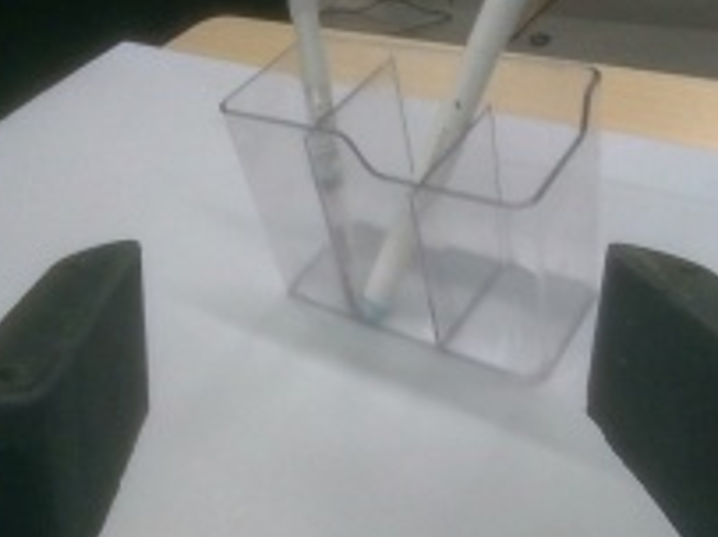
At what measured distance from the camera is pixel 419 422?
0.294 metres

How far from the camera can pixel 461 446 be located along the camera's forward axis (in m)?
0.283

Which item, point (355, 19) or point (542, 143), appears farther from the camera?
point (355, 19)

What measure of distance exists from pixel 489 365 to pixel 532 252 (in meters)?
0.071

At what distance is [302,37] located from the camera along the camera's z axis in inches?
12.28

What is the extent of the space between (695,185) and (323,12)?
2.014 meters

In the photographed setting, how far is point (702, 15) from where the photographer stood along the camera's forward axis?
1819 millimetres

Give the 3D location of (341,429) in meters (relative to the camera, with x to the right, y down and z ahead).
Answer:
(-0.007, 0.061, 0.297)

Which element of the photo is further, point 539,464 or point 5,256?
point 5,256

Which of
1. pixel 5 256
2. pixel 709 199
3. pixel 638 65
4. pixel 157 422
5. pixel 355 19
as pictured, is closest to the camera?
pixel 157 422

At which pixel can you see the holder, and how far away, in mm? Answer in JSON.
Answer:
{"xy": [436, 217], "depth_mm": 262}

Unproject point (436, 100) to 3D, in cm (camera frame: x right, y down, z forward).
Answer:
(3.1, -6.8, 31.0)

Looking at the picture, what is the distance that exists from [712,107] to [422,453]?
0.934 feet

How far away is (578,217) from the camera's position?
0.908ft

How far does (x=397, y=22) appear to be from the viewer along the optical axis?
2088 millimetres

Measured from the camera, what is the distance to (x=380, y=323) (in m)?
0.330

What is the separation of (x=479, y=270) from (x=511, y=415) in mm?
58

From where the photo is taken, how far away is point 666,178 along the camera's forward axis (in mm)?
374
